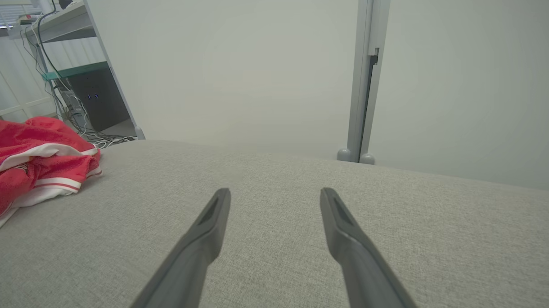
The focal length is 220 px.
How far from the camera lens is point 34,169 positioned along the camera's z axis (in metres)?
0.313

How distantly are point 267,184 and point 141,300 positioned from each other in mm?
249

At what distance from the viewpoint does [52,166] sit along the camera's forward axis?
32.7 centimetres

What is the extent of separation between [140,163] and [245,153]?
0.198 m

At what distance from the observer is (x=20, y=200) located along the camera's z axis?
302 millimetres

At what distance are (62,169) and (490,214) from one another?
57.5 centimetres

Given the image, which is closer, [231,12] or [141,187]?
[141,187]

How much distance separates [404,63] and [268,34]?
1.114ft

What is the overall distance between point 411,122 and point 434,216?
37.8 centimetres

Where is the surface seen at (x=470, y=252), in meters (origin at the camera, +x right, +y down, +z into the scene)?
(0.169, 0.085, 0.181)

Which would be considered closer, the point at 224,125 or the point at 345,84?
the point at 345,84

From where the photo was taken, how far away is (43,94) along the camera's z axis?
2.228 meters

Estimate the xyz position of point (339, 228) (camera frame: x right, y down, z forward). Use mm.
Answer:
(23, 27, 78)

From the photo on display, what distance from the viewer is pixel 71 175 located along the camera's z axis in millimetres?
328

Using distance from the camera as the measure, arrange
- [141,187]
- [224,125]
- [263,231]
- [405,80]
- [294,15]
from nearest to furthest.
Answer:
[263,231] < [141,187] < [405,80] < [294,15] < [224,125]

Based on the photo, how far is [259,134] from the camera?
767 millimetres

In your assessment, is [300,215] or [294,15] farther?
[294,15]

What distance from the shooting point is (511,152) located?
466 mm

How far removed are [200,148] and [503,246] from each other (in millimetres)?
462

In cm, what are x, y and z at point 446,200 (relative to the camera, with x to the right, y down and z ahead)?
(19.8, 5.4, 25.0)

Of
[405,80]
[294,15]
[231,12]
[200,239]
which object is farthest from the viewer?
[231,12]

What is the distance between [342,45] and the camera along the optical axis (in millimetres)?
546

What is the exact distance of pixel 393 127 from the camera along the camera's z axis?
22.11 inches
